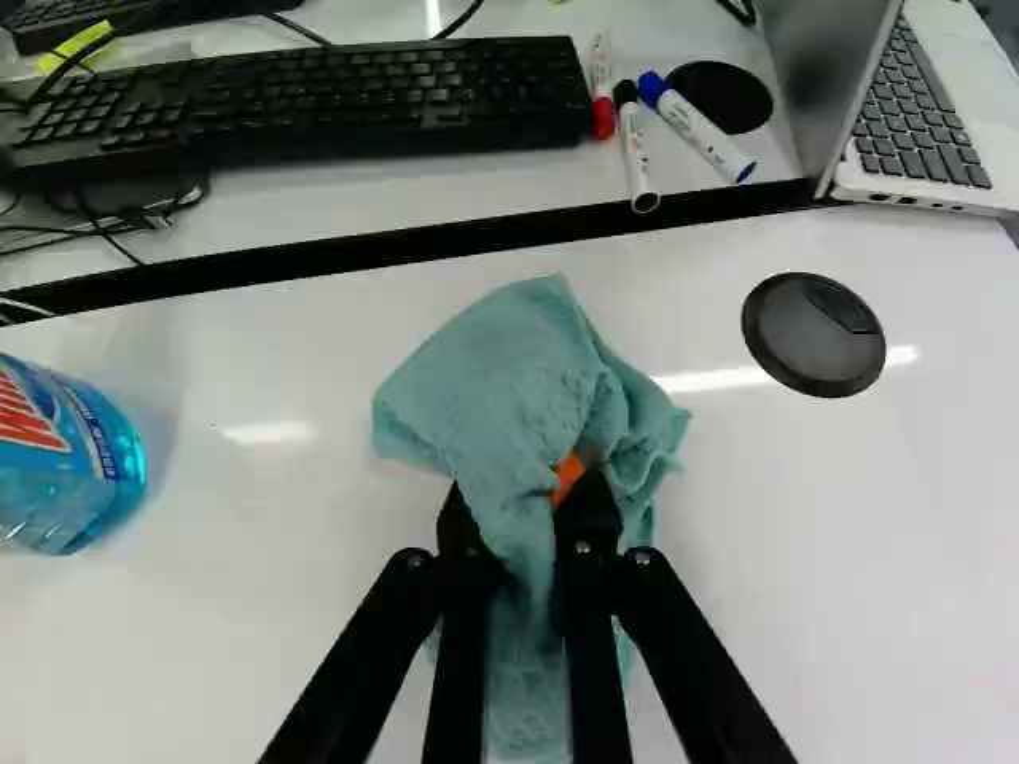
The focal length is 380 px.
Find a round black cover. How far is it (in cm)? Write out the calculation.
Pixel: (814, 338)
Edge pixels: (746, 301), (882, 369)
Size in the image = sqrt((882 - 746)^2 + (369 - 301)^2) = 152 px
Actual size: about 9.1 cm
Distance from the camera = focal length * actual size / size in the image = 380 * 9.1 / 152 = 22.8 cm
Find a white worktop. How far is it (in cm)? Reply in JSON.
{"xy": [271, 637], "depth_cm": 18.5}
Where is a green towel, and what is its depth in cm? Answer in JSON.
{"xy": [510, 398], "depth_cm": 12.1}
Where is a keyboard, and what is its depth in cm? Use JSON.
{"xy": [319, 104], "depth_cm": 26.8}
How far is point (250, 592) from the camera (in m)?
0.19
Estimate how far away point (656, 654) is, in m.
0.11
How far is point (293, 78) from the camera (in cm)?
28.1
